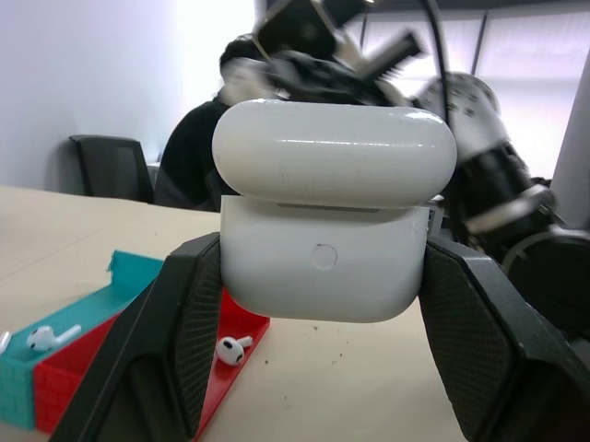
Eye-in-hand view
Does the point at x=193, y=408 or the point at x=485, y=238 sit farther from the camera?
point at x=485, y=238
how far away is the point at x=59, y=370 from the point at x=232, y=258
(Unit: m) A rough figure will do.
0.20
Order the point at x=267, y=281 and the point at x=59, y=370 by distance to the camera: which is closest?
point at x=267, y=281
Please verify whether the lens is less than 0.05 meters from the point at x=232, y=258.
no
